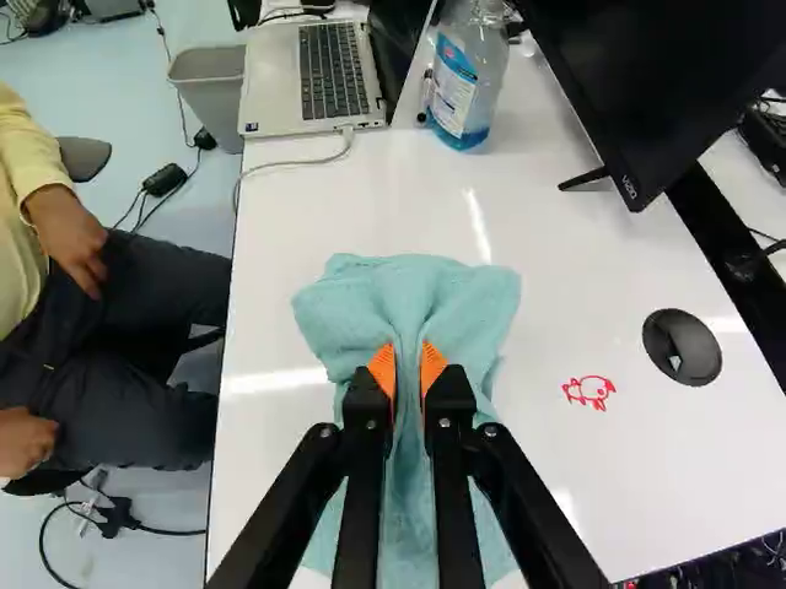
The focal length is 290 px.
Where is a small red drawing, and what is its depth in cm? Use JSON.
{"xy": [590, 393], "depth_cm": 30.1}
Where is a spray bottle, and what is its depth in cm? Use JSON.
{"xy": [466, 74], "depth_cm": 35.3}
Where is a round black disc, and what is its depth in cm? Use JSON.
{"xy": [680, 347], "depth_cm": 32.2}
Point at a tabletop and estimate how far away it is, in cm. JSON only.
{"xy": [357, 203], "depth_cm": 39.4}
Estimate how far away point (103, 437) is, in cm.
45.1
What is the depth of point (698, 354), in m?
0.320
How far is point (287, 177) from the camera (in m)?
0.410
